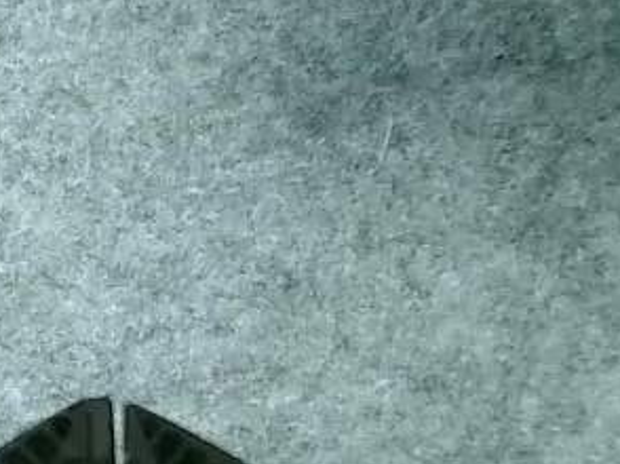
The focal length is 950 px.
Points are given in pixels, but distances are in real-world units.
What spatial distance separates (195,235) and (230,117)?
2.4 centimetres

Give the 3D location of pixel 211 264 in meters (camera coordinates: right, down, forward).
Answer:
(-0.019, 0.006, 0.188)

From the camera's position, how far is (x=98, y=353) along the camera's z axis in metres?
0.193

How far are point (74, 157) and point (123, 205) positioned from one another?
1.3 cm

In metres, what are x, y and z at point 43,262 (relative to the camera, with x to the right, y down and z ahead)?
(-0.054, 0.006, 0.187)

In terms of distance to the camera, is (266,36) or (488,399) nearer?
(266,36)

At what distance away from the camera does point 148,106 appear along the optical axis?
0.585 feet

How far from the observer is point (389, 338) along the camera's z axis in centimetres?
19.2

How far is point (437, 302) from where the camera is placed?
0.190 meters

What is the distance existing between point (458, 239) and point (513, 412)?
38 millimetres

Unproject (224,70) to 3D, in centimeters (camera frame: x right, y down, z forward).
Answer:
(-1.6, -3.0, 17.6)

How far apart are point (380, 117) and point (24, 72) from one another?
67 millimetres

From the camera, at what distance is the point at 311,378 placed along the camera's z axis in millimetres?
195

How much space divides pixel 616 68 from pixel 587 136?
0.041ft

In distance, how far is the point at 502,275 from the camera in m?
0.189

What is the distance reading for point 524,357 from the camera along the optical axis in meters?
0.193

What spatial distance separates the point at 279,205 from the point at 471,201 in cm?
3.6

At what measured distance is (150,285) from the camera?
189 mm

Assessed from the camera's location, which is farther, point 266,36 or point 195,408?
point 195,408

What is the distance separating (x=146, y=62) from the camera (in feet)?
0.577
